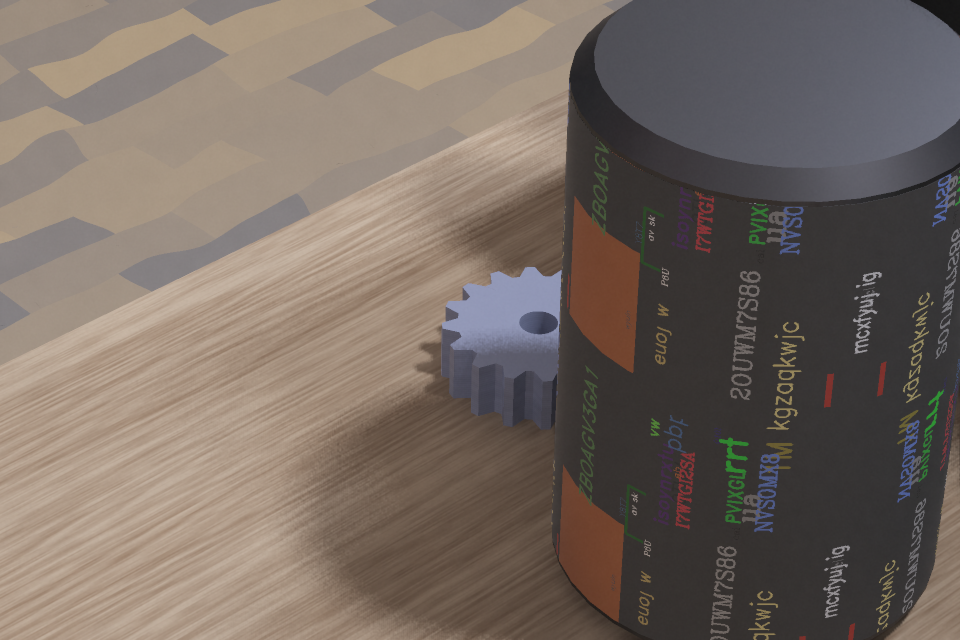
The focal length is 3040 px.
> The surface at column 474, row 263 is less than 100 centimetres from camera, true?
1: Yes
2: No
1
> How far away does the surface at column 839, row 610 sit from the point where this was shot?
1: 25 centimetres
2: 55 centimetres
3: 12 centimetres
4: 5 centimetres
2
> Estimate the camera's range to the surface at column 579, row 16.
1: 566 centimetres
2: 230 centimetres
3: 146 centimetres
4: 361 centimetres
2
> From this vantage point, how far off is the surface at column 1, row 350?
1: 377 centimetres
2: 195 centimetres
2
